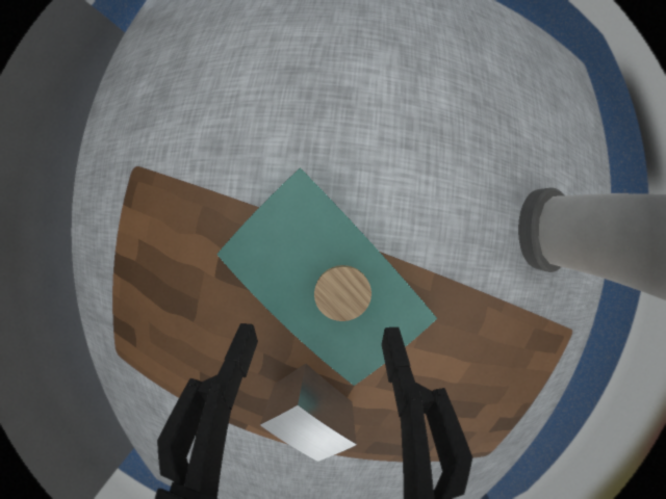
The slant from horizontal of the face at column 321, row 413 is 90 deg.
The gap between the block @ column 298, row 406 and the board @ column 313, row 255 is 0.02 m.
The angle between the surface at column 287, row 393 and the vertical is 0 deg.
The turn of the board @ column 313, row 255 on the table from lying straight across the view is 47 deg.
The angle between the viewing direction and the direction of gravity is 6 deg.
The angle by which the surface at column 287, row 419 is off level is 0 deg.
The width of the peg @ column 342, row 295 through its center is 0.04 m.
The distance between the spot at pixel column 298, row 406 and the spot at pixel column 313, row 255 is 0.11 m.
